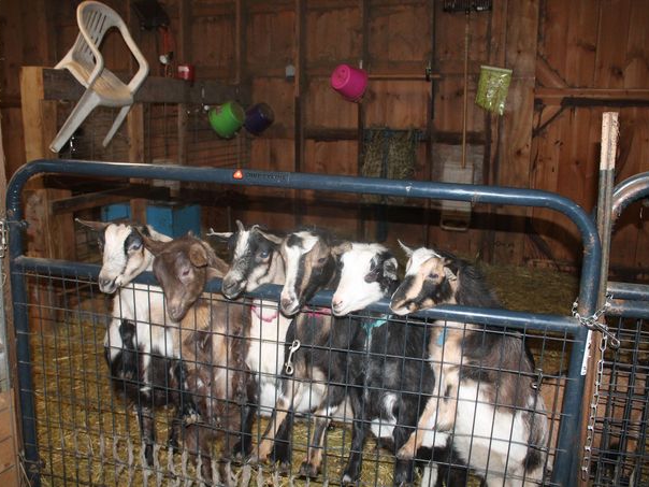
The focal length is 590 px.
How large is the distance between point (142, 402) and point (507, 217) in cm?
547

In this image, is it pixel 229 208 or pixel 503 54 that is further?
pixel 229 208

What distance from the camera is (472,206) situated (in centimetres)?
769

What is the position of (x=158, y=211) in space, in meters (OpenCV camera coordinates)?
(-1.88, -0.37, 6.64)

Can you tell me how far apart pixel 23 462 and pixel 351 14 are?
6.83 meters

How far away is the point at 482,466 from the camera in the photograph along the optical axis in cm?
316

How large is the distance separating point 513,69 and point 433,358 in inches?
216

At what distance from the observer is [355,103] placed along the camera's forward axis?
319 inches

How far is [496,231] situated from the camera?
7.74 metres

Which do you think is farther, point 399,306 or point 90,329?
point 90,329

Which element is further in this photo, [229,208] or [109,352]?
[229,208]

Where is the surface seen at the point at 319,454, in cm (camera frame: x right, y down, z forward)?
(-3, 124, 344)

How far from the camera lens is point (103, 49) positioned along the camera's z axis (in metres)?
9.58

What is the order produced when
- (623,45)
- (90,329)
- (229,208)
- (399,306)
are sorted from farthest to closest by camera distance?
1. (229,208)
2. (623,45)
3. (90,329)
4. (399,306)

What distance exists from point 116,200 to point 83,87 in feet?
3.83

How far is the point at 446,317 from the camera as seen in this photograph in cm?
217

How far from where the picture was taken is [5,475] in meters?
2.70

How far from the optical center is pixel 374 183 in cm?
222

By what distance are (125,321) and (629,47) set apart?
258 inches

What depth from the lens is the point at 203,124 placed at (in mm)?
7880

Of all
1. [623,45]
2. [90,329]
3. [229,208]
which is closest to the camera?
[90,329]

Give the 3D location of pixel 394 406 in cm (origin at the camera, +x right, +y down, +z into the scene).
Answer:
(38, 89, 318)

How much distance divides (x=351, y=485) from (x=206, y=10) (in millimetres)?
7366
